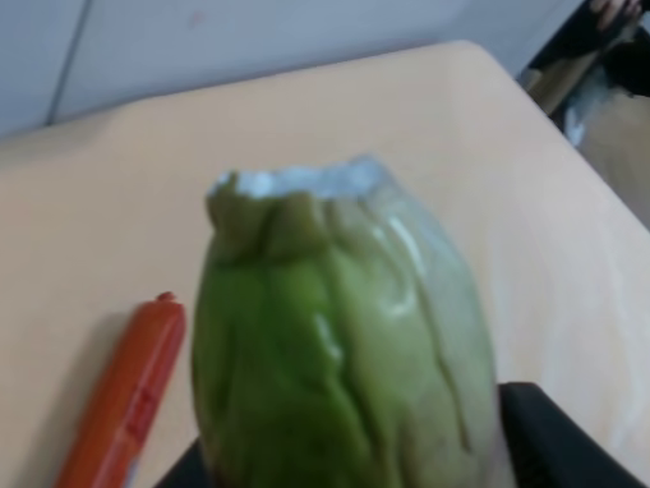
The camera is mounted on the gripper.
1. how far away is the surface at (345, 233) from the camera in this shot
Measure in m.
0.082 meters
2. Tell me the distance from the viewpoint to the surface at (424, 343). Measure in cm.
8.3 centimeters
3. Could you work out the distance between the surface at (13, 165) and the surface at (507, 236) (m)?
0.339 meters
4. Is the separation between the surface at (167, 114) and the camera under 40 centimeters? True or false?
false
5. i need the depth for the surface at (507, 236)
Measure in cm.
57.1 centimeters
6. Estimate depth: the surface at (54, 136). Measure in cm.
42.2 centimeters
